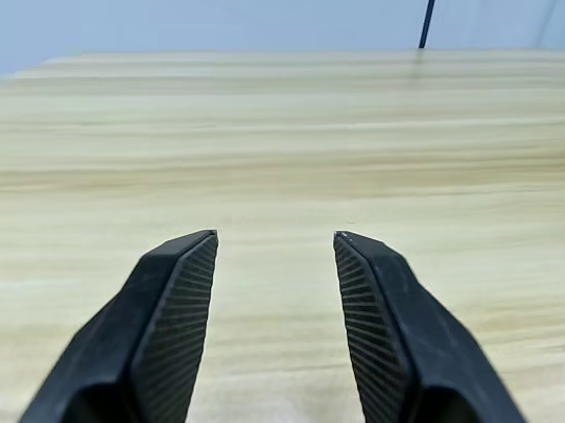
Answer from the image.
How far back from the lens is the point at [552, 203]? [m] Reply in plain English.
The point at [552, 203] is at a depth of 0.201 m.
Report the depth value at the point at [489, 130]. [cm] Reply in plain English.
The depth of the point at [489, 130] is 31.3 cm.
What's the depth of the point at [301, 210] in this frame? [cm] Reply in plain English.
The camera sees the point at [301, 210] at a depth of 19.5 cm.
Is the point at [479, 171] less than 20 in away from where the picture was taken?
Yes.
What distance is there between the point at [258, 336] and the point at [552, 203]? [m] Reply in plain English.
The vector from the point at [258, 336] to the point at [552, 203] has a length of 0.206 m.
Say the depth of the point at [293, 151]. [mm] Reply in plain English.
The point at [293, 151] is at a depth of 269 mm.
